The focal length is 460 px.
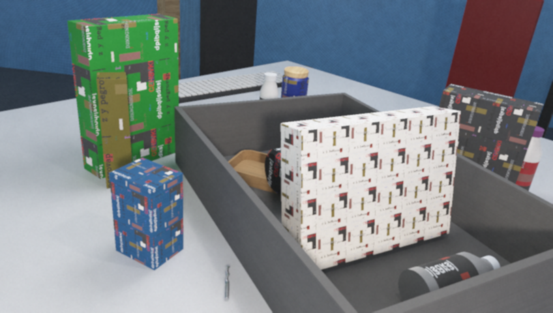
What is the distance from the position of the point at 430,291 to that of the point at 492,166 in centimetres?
36.2

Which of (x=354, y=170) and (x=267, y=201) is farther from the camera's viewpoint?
(x=267, y=201)

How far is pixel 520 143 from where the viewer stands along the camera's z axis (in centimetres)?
78.2

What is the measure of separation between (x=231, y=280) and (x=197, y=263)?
2.37 inches

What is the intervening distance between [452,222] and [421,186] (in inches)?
6.13

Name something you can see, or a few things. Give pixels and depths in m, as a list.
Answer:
- box (368, 181): 0.642 m
- keyboard (223, 87): 1.360 m

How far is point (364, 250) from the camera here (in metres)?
0.67

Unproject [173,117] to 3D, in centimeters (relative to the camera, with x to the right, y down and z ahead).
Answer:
(-21.0, -8.1, 93.1)

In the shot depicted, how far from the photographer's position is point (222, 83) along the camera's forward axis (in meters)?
1.40

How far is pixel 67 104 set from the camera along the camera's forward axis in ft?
3.86

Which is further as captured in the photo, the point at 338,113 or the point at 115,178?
the point at 338,113

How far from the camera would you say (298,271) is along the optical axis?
49.7cm

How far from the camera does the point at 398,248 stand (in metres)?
0.72

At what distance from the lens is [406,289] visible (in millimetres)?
596

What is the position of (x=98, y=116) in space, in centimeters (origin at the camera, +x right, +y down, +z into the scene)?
(-31.2, -7.0, 79.5)

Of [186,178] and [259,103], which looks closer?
[186,178]

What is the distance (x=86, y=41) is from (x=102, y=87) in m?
0.08

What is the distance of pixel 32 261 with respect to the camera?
628mm
